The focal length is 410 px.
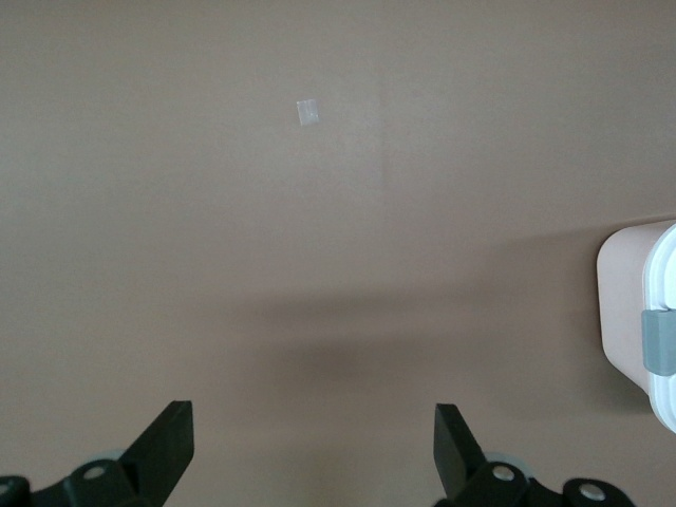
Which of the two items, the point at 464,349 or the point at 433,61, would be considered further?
the point at 464,349

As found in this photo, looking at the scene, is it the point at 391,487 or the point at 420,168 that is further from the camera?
the point at 391,487

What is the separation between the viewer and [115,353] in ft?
1.88

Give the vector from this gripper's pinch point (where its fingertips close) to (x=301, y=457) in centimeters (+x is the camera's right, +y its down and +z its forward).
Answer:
(-4.7, 22.4, 41.9)

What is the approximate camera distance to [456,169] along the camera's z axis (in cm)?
51.3

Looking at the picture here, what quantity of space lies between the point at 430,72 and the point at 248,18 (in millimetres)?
230

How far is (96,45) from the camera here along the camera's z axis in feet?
1.65

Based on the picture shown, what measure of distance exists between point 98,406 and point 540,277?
0.64 meters

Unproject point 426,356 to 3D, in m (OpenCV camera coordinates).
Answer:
(0.115, 0.133, 0.554)

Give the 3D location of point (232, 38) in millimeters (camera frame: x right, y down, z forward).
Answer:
(-133, -268, 497)

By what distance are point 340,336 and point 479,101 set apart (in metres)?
0.35

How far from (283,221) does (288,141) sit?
101 mm

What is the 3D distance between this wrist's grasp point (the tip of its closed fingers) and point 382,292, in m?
0.38

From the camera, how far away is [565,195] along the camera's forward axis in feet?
1.69

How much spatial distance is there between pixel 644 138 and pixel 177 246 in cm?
60.8

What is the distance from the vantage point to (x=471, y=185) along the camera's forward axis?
51.6cm

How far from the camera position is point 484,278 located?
53.4 cm

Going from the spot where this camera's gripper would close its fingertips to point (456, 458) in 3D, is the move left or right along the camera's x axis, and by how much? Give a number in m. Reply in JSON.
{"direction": "right", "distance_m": 0.044}

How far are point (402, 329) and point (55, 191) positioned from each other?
496 millimetres

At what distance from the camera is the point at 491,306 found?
54.0cm

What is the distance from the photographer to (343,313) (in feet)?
1.80

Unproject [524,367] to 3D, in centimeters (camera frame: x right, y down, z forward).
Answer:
(24.8, 14.7, 55.1)

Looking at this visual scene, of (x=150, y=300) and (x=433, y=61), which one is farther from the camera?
(x=150, y=300)

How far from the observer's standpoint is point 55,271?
555 mm

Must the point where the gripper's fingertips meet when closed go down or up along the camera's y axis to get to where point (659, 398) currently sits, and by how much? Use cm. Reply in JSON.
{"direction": "down", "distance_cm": 7.7}
